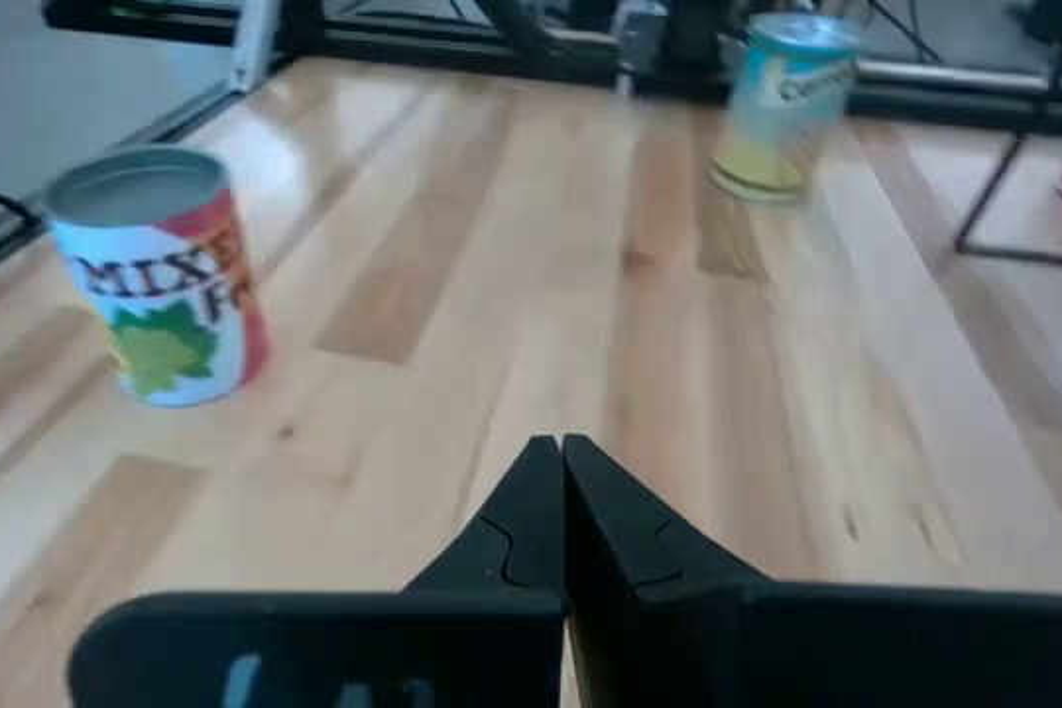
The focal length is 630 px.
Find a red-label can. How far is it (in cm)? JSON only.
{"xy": [158, 276], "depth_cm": 22.0}
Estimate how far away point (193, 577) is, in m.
0.205
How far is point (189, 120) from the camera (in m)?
0.476
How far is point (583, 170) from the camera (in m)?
0.445
